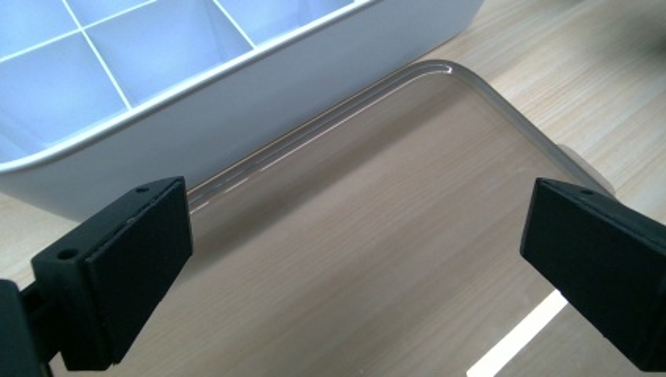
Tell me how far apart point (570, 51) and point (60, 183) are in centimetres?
31.9

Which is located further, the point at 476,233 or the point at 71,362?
the point at 476,233

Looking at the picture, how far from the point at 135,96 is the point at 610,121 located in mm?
304

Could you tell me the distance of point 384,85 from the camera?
0.223 metres

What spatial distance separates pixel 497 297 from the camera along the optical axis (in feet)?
0.568

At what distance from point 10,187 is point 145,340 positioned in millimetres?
86

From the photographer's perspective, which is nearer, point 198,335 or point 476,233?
point 198,335

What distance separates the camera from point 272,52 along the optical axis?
13.3cm

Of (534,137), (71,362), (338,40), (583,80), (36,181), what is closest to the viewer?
(71,362)

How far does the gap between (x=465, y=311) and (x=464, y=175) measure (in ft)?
0.253

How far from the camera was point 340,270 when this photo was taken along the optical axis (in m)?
0.175

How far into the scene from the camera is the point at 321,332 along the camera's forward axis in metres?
0.163

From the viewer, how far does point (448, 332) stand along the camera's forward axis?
16.5cm

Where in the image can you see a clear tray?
(472,90)

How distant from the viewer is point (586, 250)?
74 mm

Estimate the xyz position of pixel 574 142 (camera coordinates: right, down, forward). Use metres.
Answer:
(0.154, -0.030, 0.215)

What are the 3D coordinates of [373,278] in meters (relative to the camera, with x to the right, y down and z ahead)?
(0.021, 0.046, 0.174)

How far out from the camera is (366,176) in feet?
0.649
